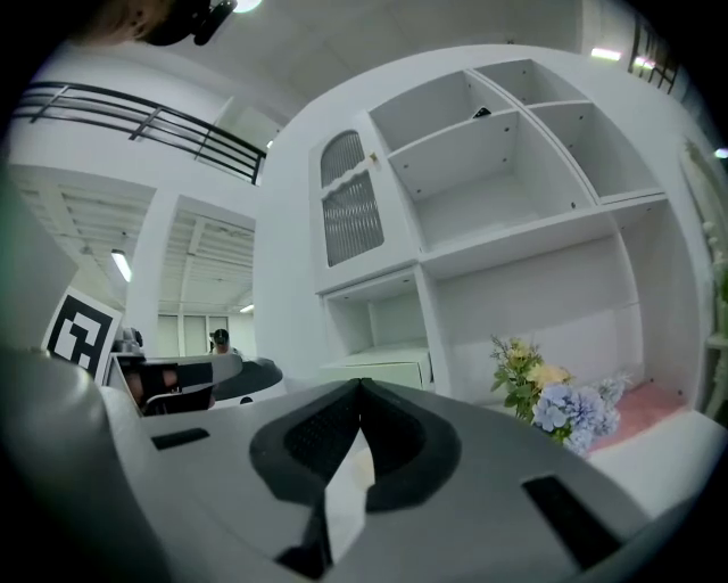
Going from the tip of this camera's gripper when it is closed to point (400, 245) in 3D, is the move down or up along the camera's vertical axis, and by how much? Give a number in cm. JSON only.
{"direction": "up", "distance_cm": 15.3}

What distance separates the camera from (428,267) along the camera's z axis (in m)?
0.365

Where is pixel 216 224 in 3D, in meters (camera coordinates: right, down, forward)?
(-1.480, -0.698, 1.355)

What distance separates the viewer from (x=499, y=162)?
381 mm

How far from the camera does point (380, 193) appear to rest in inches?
14.97

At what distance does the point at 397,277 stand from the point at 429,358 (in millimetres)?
178

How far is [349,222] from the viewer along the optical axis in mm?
431

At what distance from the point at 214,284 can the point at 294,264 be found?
306.1 cm

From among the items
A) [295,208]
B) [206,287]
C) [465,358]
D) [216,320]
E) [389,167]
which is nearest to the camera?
[389,167]

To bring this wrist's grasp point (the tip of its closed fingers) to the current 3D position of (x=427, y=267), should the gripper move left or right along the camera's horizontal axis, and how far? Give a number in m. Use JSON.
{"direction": "right", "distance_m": 0.148}

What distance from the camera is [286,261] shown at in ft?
3.262

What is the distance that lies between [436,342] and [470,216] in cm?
43.8

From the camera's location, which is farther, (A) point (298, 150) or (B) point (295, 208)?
(A) point (298, 150)

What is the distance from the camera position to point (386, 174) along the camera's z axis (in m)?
0.375

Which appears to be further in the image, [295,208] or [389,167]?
[295,208]

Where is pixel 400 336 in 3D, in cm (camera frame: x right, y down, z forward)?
(12.8, 14.4, 56.6)

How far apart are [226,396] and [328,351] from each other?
0.431m

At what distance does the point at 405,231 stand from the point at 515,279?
37.0 centimetres

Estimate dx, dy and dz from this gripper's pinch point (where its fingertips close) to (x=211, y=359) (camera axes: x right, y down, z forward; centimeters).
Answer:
(-12.1, 0.2, 0.5)

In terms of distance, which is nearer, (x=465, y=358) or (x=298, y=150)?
(x=465, y=358)

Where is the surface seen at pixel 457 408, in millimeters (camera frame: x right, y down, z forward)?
(45, 54, 66)

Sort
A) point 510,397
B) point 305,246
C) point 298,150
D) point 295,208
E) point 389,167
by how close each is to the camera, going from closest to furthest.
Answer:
1. point 510,397
2. point 389,167
3. point 305,246
4. point 295,208
5. point 298,150

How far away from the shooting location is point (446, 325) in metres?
0.506

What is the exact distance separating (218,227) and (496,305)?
247.6 cm

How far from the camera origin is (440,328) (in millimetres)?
368

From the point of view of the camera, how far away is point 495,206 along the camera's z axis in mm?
434

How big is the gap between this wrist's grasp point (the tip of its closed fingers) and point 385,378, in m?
0.212
